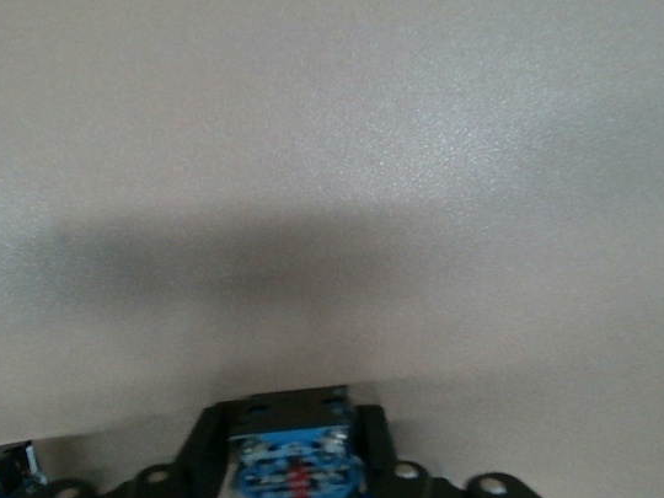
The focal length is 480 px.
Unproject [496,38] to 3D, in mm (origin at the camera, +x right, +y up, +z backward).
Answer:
(50, 64, -146)

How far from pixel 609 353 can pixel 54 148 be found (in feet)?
0.63

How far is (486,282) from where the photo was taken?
0.15 m

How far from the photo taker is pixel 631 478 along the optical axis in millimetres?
161

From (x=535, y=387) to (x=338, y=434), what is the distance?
0.07 metres

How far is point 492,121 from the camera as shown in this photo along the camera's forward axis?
149 millimetres

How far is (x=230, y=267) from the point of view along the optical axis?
6.10 inches

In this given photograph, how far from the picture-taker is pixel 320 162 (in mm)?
151

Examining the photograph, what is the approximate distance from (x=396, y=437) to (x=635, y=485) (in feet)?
0.27

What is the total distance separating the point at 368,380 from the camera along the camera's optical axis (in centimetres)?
15.8

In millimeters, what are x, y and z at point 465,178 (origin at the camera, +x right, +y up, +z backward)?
(42, 22, -151)

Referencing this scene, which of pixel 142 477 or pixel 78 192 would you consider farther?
pixel 78 192

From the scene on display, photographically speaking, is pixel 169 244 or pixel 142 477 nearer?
pixel 142 477

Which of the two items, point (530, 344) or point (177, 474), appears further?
point (530, 344)

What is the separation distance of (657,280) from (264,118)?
136 mm

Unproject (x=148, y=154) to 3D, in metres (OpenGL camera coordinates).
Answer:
(-0.059, 0.030, -0.151)

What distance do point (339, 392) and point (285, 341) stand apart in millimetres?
24

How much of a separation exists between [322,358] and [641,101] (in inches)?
5.06

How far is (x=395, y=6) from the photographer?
5.74 inches

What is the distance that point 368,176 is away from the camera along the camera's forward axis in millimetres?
151

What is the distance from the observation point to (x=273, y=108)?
0.15 metres
